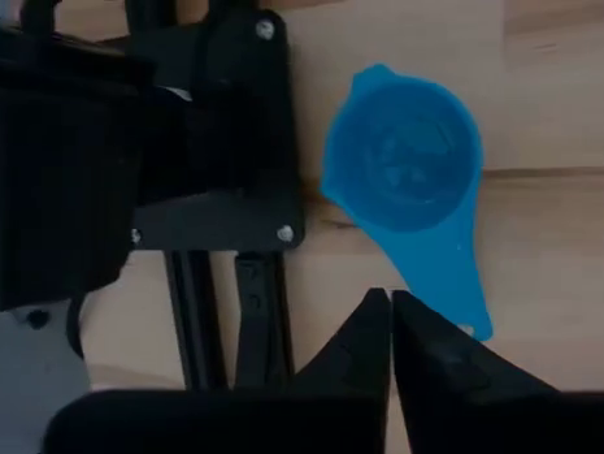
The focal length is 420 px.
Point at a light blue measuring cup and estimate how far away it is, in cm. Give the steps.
Position in the image: (407, 143)
Edge pixels: (342, 208), (475, 200)
Size in the image = sqrt((475 - 342)^2 + (208 - 200)^2) = 133 px
True size: about 6.3 cm
Depth = focal length * true size / size in the image = 420 * 6.3 / 133 = 19.9 cm
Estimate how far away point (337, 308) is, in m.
0.269
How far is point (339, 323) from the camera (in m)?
0.271
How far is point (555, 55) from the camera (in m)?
0.202
